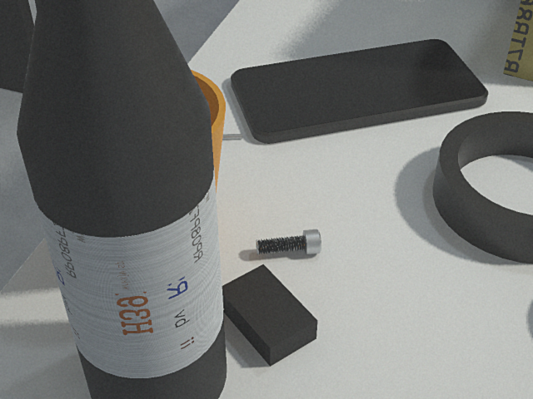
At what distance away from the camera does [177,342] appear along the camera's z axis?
277 millimetres

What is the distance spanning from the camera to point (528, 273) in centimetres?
37.6

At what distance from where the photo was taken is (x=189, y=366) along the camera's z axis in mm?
291

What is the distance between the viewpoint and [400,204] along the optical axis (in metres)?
0.412

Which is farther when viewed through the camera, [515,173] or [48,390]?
[515,173]

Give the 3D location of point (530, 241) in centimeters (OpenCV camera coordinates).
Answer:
(12.7, 2.0, 37.1)

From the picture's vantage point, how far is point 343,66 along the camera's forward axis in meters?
0.497

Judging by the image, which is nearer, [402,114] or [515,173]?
[515,173]

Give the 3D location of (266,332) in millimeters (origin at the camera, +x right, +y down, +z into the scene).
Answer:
(0, 58, 334)

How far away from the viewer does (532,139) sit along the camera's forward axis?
1.419ft

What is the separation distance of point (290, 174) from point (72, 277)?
0.197 metres

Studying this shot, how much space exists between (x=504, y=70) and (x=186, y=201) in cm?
33.0

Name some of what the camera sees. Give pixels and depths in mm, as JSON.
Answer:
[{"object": "block", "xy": [268, 314], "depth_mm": 341}]

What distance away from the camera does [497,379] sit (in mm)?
331

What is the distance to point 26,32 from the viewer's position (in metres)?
1.795

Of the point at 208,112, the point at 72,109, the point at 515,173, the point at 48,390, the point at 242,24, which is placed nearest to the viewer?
the point at 72,109

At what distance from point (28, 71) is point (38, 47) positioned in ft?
0.038

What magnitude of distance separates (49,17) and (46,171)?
0.148ft
